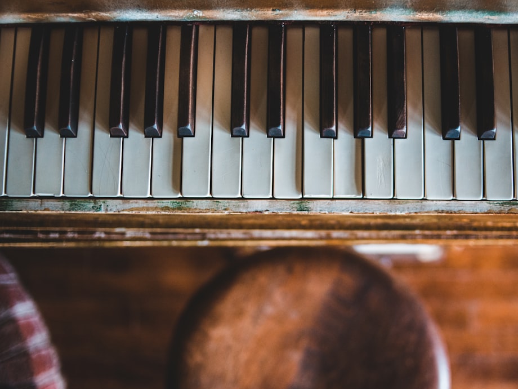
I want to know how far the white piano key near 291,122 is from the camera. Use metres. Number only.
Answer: 0.408
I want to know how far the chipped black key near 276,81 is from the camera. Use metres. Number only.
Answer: 0.403
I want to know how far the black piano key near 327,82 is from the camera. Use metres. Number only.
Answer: 0.404
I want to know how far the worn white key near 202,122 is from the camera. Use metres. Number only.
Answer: 0.407
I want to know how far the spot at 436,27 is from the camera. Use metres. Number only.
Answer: 0.413
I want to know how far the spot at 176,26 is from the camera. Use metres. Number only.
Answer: 0.411
